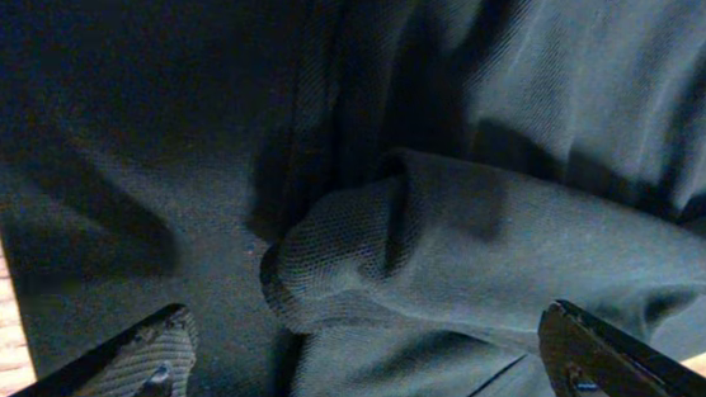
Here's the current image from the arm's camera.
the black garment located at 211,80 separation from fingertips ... 6.7 centimetres
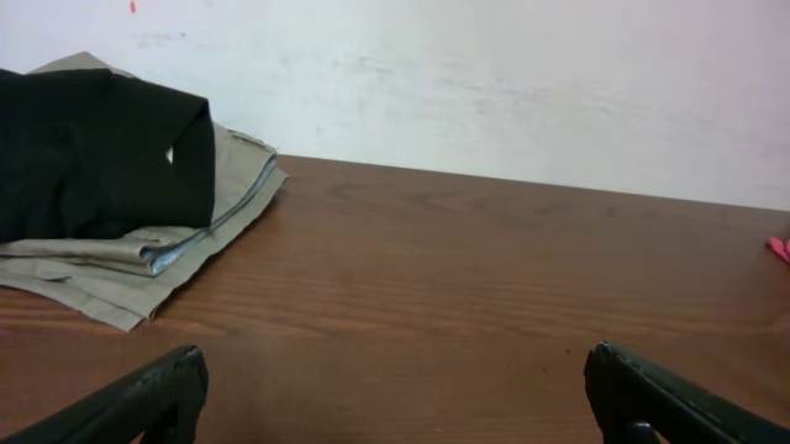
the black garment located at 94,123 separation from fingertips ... 36.4 centimetres
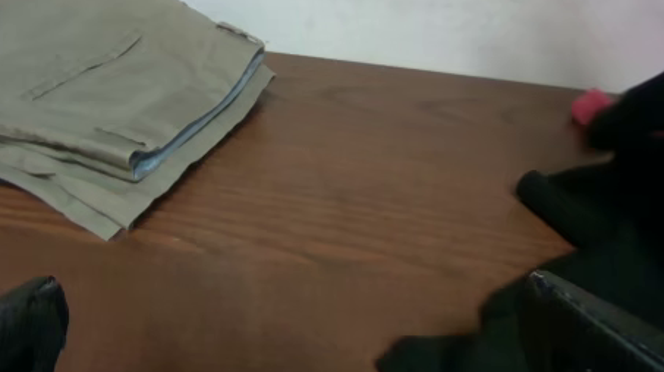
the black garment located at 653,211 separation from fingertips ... 38.7 centimetres
